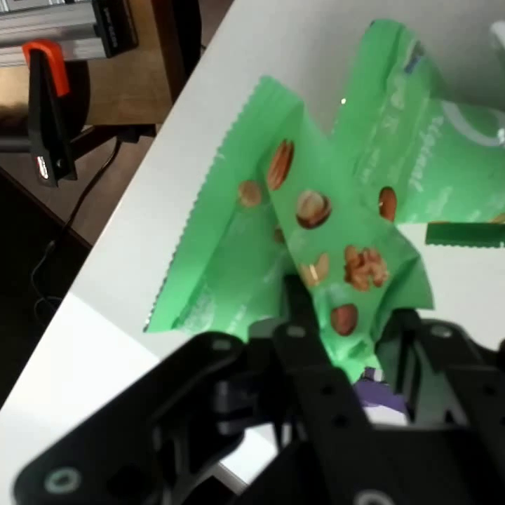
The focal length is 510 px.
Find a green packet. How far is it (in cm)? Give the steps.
Pixel: (454, 160)
Endpoints: (403, 222), (477, 106)
Size in pixels = √((477 − 403)² + (222 − 106)²) = 138 px
Actual size ≈ 4.7 cm
Distance = focal length × actual size / size in pixels = 510 × 4.7 / 138 = 17.4 cm
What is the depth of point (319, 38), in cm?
20.7
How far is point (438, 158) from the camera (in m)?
0.173
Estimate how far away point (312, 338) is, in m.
0.124
